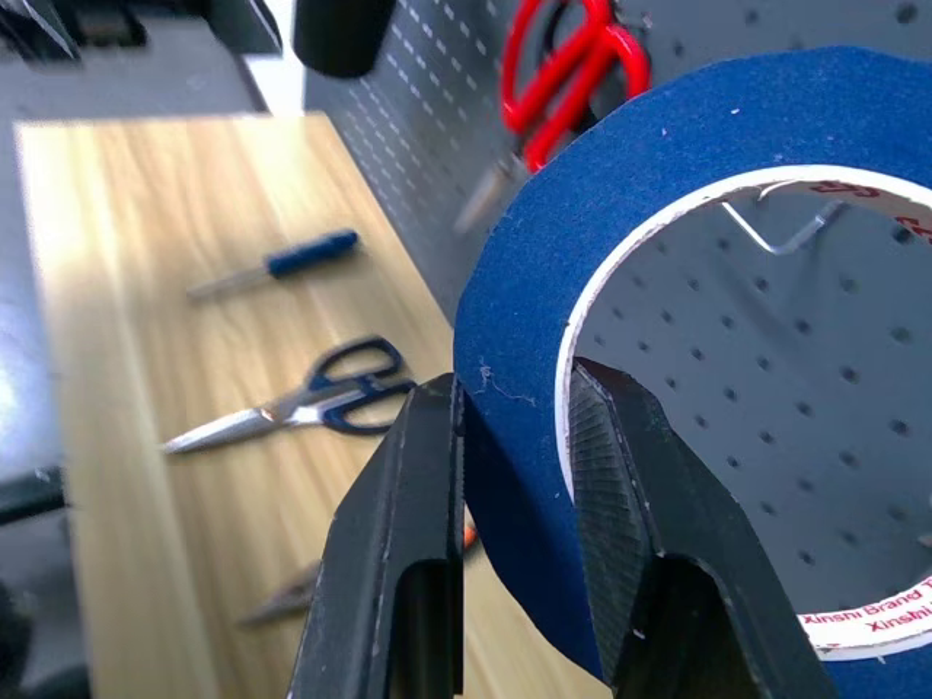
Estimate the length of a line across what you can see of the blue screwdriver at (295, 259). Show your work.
Real span: about 15.0 cm
Endpoints: (188, 296), (358, 238)
Apparent span = sqrt((358 - 188)^2 + (296 - 238)^2) = 180 px
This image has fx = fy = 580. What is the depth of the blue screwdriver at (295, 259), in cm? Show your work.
Depth = focal length * real span / apparent span = 580 * 15.0 / 180 = 48.3 cm
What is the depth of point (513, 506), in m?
0.092
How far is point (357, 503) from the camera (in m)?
0.070
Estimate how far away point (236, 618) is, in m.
0.320
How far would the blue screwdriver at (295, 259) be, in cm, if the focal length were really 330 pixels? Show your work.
Depth = focal length * real span / apparent span = 330 * 15.0 / 180 = 27.5 cm
